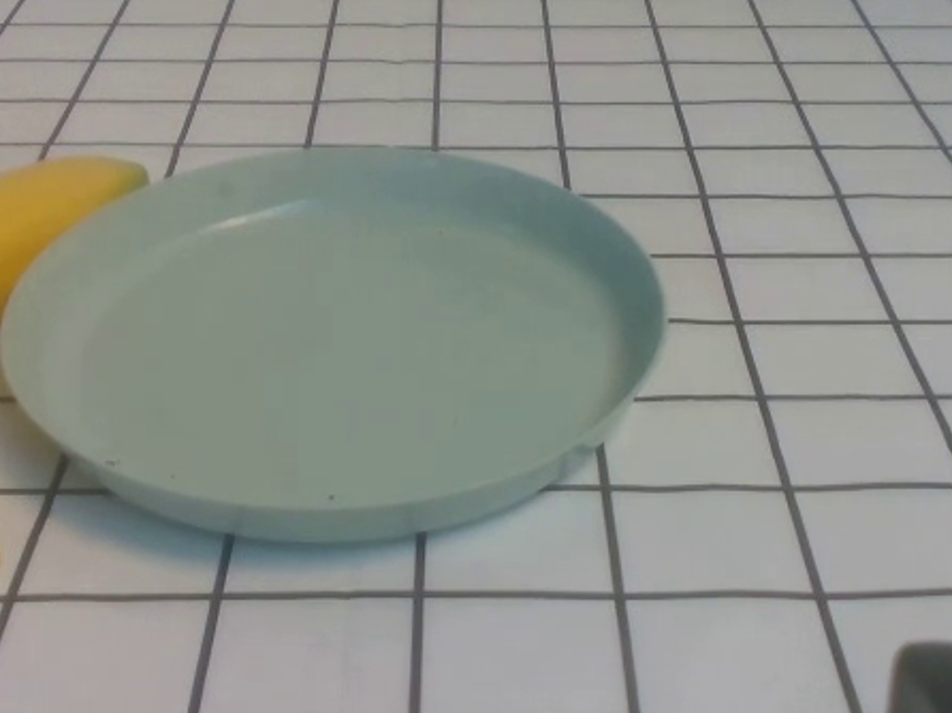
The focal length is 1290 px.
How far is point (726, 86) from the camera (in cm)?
55.5
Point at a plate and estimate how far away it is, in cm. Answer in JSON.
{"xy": [316, 346], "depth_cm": 38.9}
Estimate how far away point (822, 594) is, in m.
0.316
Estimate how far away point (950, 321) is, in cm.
41.2
